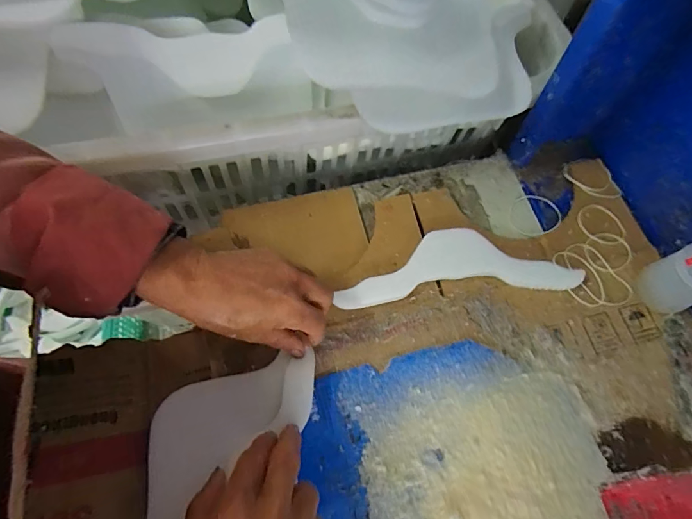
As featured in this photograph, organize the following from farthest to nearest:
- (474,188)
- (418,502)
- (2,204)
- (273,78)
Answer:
(474,188) > (273,78) > (418,502) > (2,204)

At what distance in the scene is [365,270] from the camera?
43.9 cm

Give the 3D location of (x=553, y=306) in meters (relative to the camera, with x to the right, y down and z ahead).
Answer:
(0.217, 0.049, 0.427)

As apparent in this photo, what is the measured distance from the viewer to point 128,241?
0.29 m

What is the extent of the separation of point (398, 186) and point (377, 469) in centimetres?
30.3

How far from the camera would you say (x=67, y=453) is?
13.86 inches

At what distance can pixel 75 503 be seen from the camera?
0.34 meters

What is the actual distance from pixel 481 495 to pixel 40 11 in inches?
21.14

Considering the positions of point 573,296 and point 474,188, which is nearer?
point 573,296

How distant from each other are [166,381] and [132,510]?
10.7 cm

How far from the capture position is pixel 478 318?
0.42m

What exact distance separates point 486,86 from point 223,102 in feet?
0.86

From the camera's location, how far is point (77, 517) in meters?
0.34

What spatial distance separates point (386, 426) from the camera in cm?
37.7

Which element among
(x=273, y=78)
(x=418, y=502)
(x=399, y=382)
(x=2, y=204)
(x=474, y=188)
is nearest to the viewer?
(x=2, y=204)

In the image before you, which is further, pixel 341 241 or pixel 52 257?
pixel 341 241

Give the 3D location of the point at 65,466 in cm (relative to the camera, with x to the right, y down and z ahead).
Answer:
(-23.1, 17.0, 34.8)

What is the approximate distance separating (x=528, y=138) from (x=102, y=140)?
1.419 ft

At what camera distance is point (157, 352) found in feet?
1.35

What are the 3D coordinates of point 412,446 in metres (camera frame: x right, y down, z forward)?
(0.060, 0.167, 0.369)

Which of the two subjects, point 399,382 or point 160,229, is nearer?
point 160,229

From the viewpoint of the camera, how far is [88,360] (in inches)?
15.30

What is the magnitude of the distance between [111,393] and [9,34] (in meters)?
0.31
